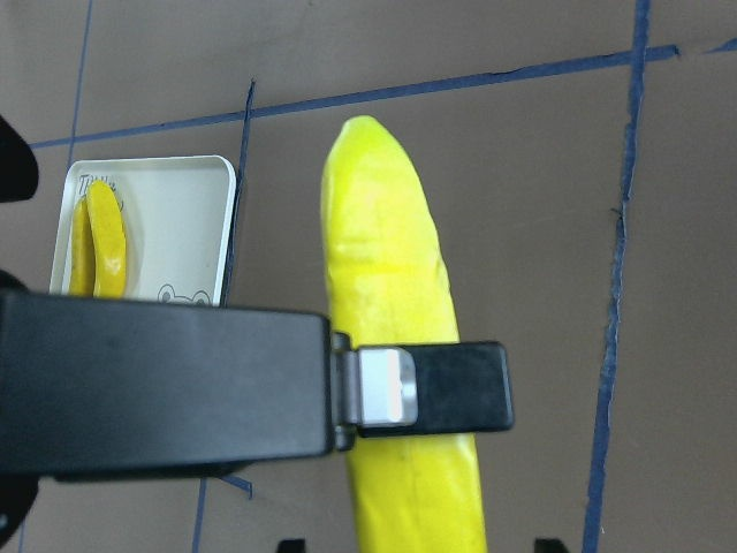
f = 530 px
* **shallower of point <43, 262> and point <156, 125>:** point <156, 125>
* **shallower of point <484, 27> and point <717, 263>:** point <717, 263>
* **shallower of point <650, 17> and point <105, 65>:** point <650, 17>
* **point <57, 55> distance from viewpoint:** 89.0 cm
